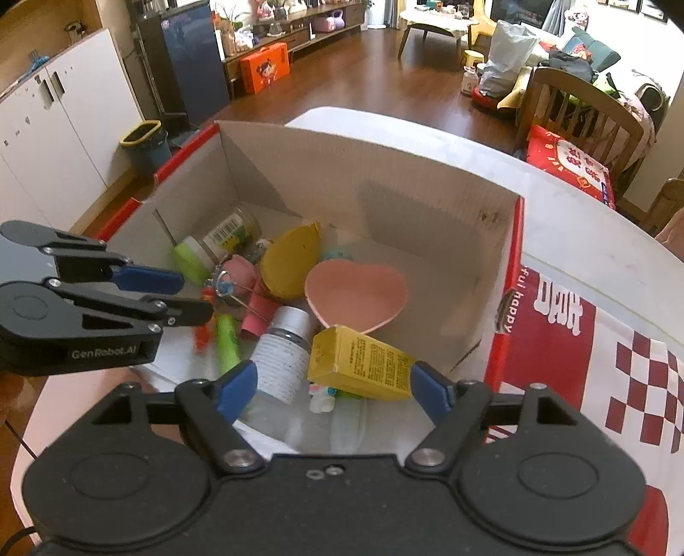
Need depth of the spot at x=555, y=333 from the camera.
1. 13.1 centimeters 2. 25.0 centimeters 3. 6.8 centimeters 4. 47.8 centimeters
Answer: 2
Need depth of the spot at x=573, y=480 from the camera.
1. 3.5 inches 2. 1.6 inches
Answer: 2
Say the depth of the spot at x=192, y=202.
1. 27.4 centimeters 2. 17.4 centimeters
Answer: 1
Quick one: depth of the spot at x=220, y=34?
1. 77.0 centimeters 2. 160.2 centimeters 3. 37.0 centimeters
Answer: 2
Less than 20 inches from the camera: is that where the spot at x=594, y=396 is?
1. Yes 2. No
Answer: 1
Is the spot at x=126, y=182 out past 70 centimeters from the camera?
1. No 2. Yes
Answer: 2
